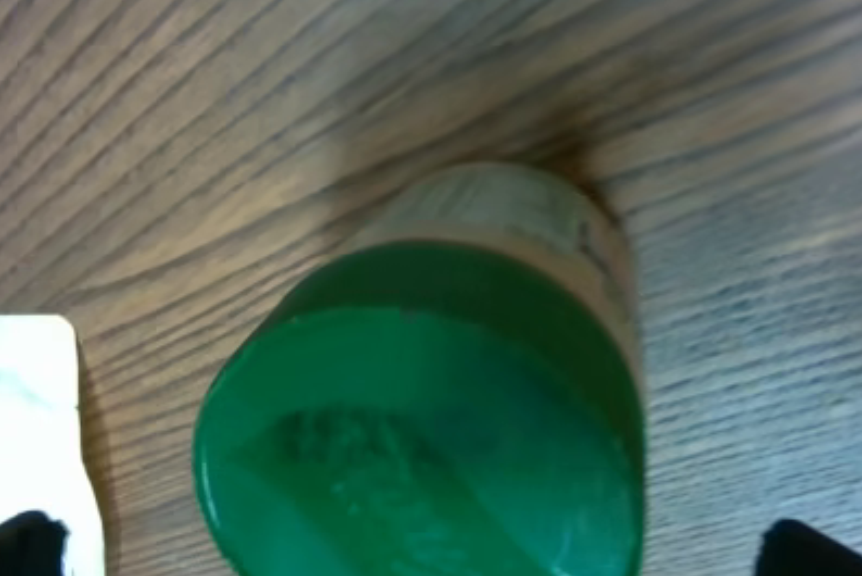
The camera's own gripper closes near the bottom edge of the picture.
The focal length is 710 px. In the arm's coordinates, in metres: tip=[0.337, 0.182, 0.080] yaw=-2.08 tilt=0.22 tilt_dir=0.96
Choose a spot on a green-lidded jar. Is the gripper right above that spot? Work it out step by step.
Green-lidded jar: pixel (417, 440)
Going straight down, the gripper lands at: (430, 537)
Gap right in the picture ≈ -0.002 m
Gap up in the picture ≈ 0.015 m
Picture right, in the arm's axes = (cos(yaw), sin(yaw)) = (cos(-2.08), sin(-2.08)) = (-0.487, -0.873)
Picture up, in the arm's axes = (-sin(yaw), cos(yaw)) = (0.873, -0.487)
Move = gap right × picture right + gap up × picture up = -0.002 × (-0.487, -0.873) + 0.015 × (0.873, -0.487) = (0.014, -0.006) m
Goal = tip + move = (0.337, 0.182) + (0.014, -0.006) = (0.351, 0.176) m
Distance to move = √(0.014² + (-0.006)²) = 0.015 m
Lined up (within 0.02 m)? 0.015 < 0.02, so yes
